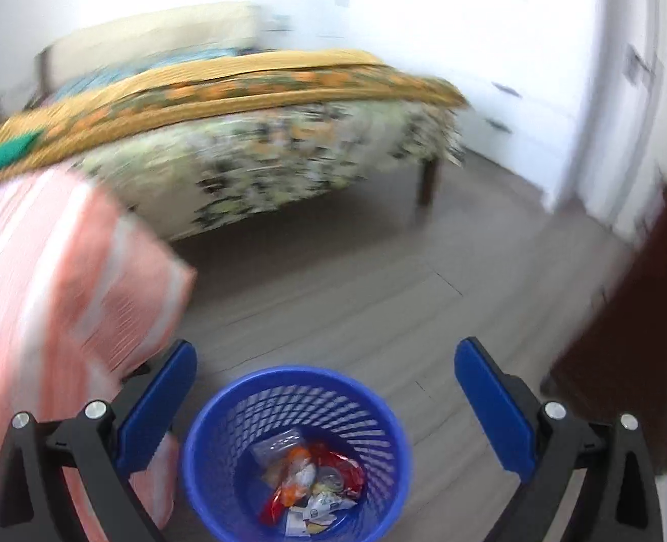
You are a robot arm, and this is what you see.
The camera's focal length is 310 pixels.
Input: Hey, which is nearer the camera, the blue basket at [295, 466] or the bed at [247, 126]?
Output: blue basket
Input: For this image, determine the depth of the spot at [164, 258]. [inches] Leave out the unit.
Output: 15.9
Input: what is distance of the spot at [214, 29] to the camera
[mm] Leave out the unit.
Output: 1691
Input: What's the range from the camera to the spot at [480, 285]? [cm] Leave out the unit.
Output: 88.0
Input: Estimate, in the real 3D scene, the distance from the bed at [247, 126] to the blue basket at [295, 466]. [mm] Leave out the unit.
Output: 681
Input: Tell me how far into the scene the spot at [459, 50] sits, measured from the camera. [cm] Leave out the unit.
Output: 134.6
